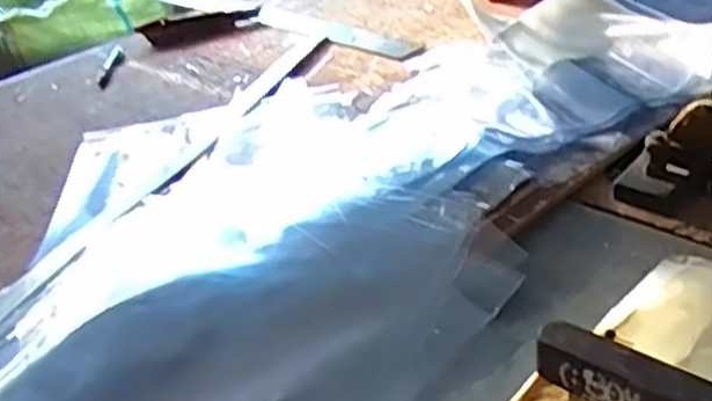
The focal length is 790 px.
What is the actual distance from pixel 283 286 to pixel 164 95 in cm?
48.3

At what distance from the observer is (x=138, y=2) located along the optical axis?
214.3 cm

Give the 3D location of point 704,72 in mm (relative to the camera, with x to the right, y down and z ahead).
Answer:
(347, -128, 759)

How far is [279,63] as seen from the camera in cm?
97.2

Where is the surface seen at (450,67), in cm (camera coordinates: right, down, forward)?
(10.7, -14.9, 88.1)

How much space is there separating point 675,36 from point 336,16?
1.522ft

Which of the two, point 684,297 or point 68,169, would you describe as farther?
point 68,169

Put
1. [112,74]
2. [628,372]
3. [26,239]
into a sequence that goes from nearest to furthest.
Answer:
[628,372] < [26,239] < [112,74]

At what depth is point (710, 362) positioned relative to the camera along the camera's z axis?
47.7cm

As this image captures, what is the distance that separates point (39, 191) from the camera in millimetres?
783

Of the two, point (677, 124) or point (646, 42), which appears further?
point (646, 42)

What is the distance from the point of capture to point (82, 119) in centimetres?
93.4

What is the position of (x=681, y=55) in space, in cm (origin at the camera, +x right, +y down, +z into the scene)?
(33.3, -14.9, 78.3)

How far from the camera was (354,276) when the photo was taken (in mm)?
573

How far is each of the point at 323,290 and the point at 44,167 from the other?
0.41m

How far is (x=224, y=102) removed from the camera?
910 millimetres

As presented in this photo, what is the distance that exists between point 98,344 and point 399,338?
0.656 feet

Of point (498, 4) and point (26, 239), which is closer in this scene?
point (26, 239)

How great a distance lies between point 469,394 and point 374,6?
740 mm

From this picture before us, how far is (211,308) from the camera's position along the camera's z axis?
0.56 m

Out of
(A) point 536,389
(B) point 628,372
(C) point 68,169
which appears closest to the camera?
(B) point 628,372

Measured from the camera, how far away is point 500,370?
498 millimetres

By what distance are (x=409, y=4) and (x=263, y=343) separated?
2.311 ft
